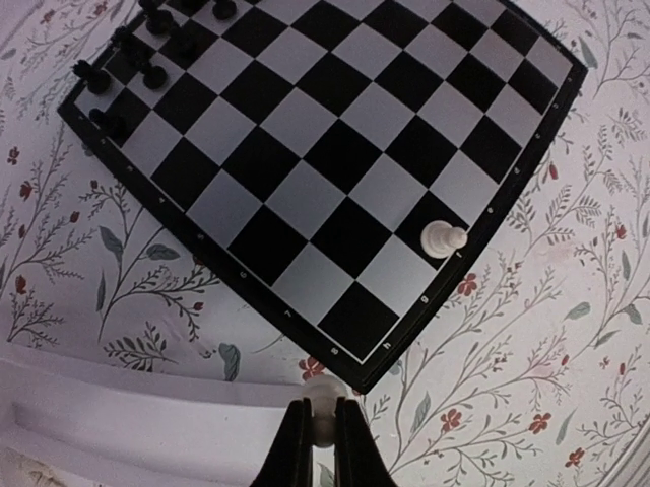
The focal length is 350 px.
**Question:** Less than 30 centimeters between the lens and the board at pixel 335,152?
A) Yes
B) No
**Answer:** A

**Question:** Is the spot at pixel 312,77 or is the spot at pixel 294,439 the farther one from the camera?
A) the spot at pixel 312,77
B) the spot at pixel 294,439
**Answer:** A

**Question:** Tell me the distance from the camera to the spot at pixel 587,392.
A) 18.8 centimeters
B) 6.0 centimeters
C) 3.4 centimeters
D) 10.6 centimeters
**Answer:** A

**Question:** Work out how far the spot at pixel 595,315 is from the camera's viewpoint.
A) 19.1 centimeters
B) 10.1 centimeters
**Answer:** A

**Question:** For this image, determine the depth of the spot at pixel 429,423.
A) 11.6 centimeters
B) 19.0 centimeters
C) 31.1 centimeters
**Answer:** B

